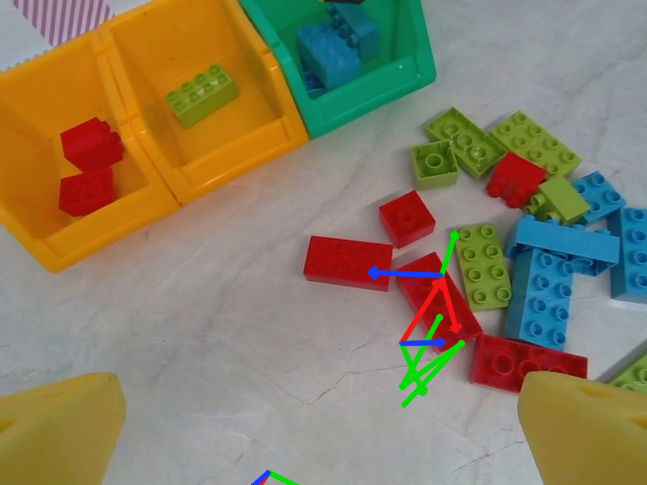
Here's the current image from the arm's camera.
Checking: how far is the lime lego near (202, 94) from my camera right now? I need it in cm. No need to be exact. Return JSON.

{"estimate_cm": 38}

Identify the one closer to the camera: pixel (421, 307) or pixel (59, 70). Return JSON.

{"estimate": "pixel (421, 307)"}

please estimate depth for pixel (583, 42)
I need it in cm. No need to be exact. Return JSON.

{"estimate_cm": 36}

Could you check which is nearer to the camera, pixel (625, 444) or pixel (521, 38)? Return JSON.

{"estimate": "pixel (625, 444)"}

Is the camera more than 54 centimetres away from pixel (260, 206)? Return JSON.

{"estimate": false}

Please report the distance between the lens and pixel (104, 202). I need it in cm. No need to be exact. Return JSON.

{"estimate_cm": 35}

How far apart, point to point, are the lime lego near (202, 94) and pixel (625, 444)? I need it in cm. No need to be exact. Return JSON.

{"estimate_cm": 39}

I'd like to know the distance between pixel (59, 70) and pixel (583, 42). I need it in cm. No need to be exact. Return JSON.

{"estimate_cm": 48}

